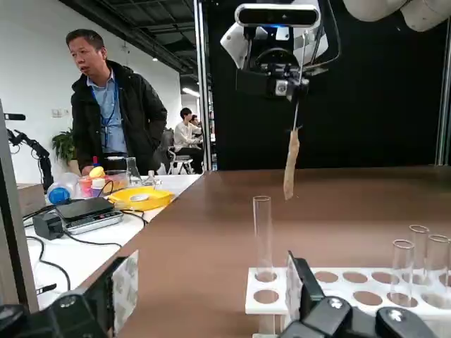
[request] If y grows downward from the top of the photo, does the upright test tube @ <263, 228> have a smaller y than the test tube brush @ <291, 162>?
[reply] No.
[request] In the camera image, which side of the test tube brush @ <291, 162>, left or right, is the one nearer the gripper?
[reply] Left.
